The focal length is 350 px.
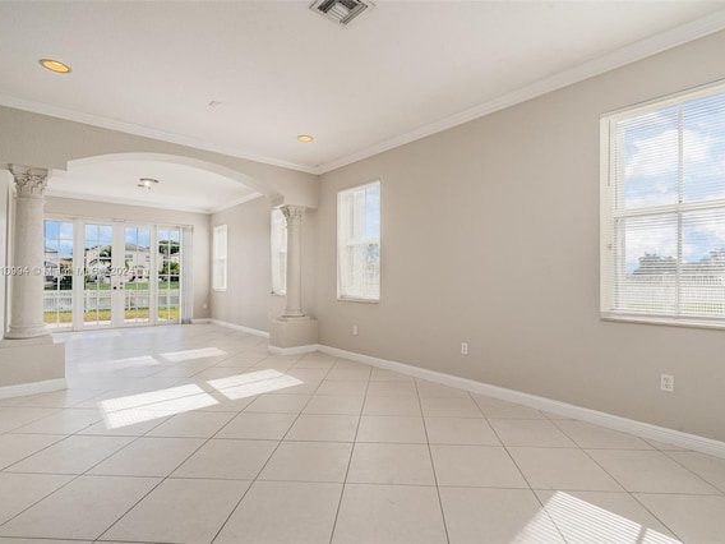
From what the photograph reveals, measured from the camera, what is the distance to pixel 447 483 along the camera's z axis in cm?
192

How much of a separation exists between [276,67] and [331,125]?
1.17 meters

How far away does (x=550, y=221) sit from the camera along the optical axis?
2908 mm

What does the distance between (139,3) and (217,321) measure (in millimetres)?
7318

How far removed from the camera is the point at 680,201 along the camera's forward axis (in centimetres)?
231

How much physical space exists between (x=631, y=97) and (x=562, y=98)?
50 centimetres

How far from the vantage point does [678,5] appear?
2087 millimetres

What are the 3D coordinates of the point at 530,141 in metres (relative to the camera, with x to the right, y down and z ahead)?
(1.48, -1.15, 3.05)

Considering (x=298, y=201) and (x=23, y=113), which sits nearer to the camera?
(x=23, y=113)

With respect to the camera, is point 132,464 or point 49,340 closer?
point 132,464

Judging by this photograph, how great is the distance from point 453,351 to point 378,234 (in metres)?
1.79

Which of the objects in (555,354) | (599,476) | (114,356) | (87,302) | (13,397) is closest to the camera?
(599,476)

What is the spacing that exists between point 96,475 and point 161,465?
320 millimetres

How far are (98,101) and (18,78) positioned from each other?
53cm

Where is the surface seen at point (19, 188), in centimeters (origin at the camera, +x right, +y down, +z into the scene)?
(-333, -82, 363)

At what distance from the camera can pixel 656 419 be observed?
7.76 ft

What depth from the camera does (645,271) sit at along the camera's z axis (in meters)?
2.48

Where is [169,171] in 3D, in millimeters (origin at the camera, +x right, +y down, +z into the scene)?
(-3049, -1589, 5781)

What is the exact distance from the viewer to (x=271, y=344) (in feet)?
17.9

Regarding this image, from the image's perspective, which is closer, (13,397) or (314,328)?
(13,397)

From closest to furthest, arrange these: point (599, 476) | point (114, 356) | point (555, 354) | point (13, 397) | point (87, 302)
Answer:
point (599, 476), point (555, 354), point (13, 397), point (114, 356), point (87, 302)

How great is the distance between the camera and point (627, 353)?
98.1 inches

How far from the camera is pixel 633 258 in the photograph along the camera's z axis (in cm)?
254
